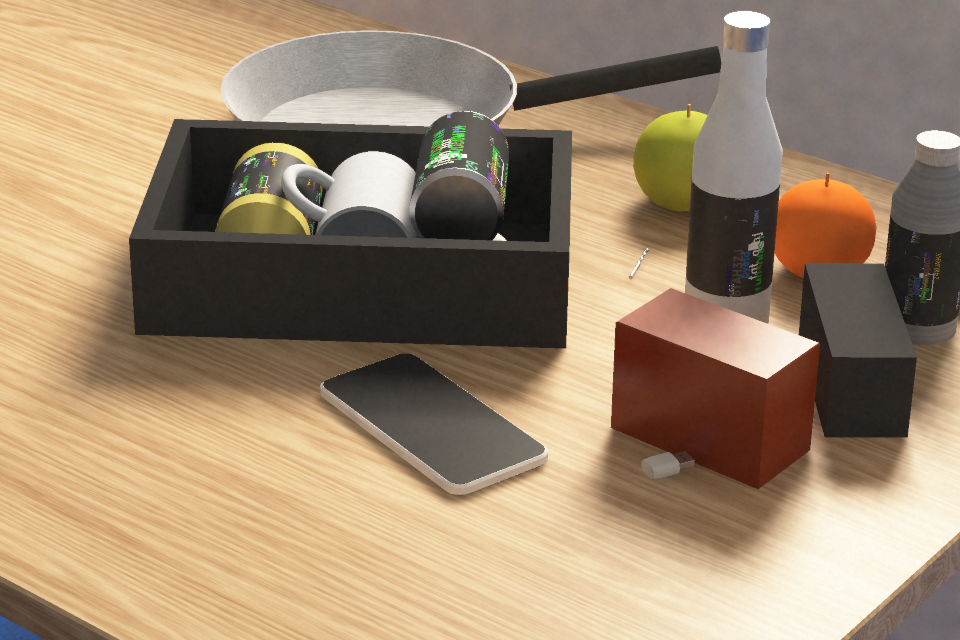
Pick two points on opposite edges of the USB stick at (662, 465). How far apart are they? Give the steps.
Actual size ≈ 3.4 cm
Endpoints: (643, 470), (692, 458)
Size in the image = sqrt((692 - 643)^2 + (470 - 458)^2) = 50 px
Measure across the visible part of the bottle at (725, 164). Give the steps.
Actual size ≈ 5.8 cm
Endpoints: (693, 162), (780, 169)
Size in the image = sqrt((780 - 693)^2 + (169 - 162)^2) = 87 px
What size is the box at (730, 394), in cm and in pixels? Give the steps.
Actual size ≈ 13.4 cm
Endpoints: (614, 351), (812, 424)
Size in the image = sqrt((812 - 614)^2 + (424 - 351)^2) = 211 px
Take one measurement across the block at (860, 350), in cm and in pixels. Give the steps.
Actual size ≈ 5.9 cm
Endpoints: (820, 350), (913, 350)
Size in the image = 913 - 820 = 93 px
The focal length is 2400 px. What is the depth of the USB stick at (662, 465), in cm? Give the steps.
Distance from the camera = focal length * actual size / size in the image = 2400 * 3.4 / 50 = 163.2 cm
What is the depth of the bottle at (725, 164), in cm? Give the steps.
Distance from the camera = focal length * actual size / size in the image = 2400 * 5.8 / 87 = 160.0 cm
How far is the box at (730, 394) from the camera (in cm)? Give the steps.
Distance from the camera = focal length * actual size / size in the image = 2400 * 13.4 / 211 = 152.4 cm
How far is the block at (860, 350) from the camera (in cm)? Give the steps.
Distance from the camera = focal length * actual size / size in the image = 2400 * 5.9 / 93 = 152.3 cm
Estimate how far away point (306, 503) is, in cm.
148.3
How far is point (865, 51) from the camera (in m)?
2.13
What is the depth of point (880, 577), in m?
1.42
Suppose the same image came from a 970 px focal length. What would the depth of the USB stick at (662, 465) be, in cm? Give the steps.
Distance from the camera = focal length * actual size / size in the image = 970 * 3.4 / 50 = 66.0 cm
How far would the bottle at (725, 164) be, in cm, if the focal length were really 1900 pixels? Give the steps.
Distance from the camera = focal length * actual size / size in the image = 1900 * 5.8 / 87 = 126.7 cm
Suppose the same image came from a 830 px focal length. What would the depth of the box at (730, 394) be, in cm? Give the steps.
Distance from the camera = focal length * actual size / size in the image = 830 * 13.4 / 211 = 52.7 cm
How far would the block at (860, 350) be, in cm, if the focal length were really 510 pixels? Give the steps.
Distance from the camera = focal length * actual size / size in the image = 510 * 5.9 / 93 = 32.4 cm
